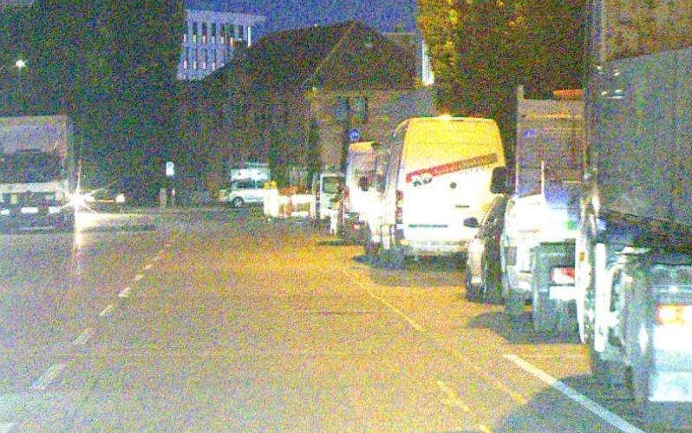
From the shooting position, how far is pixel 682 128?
18221 mm

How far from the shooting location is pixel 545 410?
19.0 metres

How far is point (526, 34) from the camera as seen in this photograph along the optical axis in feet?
210

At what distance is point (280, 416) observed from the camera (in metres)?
18.5

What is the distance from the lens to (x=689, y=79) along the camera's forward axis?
17.8 metres

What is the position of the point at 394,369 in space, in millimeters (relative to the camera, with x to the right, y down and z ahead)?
(374, 1169, 22993)

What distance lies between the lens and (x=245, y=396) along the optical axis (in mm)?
20160

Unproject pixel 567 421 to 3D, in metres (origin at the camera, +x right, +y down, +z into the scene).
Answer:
(1.35, 1.25, 18.22)

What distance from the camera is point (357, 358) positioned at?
79.6ft

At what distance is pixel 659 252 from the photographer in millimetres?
20942

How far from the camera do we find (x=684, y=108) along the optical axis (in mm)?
17994
